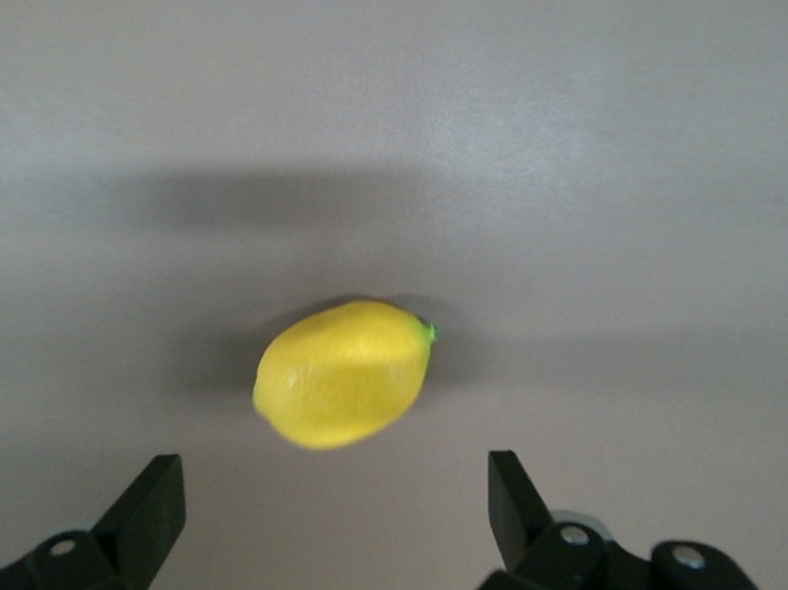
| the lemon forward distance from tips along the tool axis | 0.072 metres |
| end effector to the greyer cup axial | not in the image |
